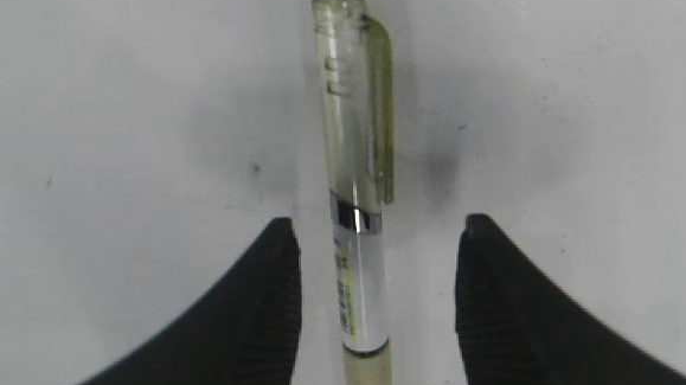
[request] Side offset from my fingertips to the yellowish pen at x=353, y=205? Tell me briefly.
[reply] Should be 5 mm left.
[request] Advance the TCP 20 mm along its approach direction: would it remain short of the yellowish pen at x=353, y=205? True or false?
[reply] False
